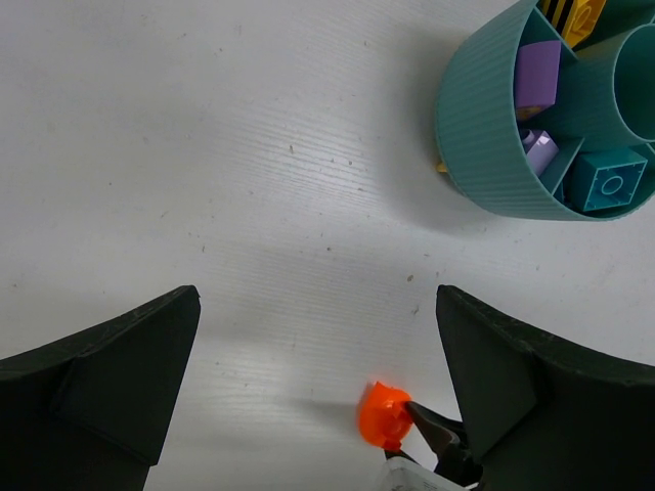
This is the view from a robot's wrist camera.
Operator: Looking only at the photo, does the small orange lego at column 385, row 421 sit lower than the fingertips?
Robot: Yes.
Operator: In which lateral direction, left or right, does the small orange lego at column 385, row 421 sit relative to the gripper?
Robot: Hmm, right.
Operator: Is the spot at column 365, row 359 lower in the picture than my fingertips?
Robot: Yes.
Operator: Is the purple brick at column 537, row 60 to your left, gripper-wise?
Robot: no
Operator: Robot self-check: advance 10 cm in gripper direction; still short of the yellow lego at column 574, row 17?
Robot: yes
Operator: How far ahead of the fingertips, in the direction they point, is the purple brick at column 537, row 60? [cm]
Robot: Approx. 12.4 cm.
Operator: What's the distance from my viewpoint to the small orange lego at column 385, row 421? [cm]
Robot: Approximately 28.9 cm.
